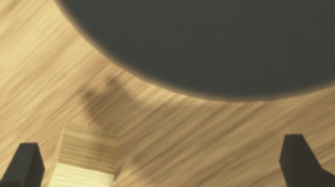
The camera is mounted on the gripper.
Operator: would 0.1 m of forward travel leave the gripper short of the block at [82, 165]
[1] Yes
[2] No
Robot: [2]
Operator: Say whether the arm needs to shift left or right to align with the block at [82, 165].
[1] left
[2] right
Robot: [1]
